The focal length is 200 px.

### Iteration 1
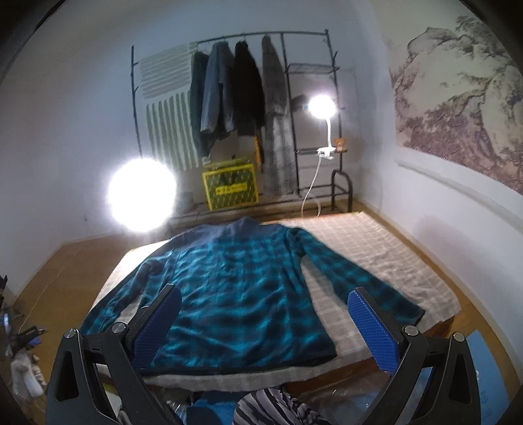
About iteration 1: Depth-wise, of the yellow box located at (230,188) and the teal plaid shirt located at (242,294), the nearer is the teal plaid shirt.

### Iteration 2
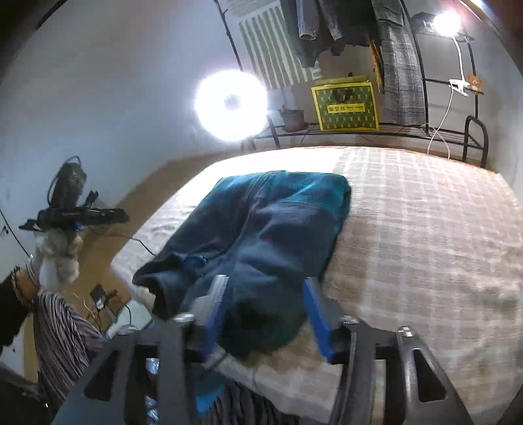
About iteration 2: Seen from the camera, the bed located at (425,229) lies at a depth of 10.7 inches.
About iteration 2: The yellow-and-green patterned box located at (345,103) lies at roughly 33.4 inches from the camera.
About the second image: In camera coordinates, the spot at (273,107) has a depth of 45.7 inches.
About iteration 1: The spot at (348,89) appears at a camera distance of 51.4 inches.
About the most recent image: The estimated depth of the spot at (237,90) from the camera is 28.5 inches.
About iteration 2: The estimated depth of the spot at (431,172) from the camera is 14.3 inches.
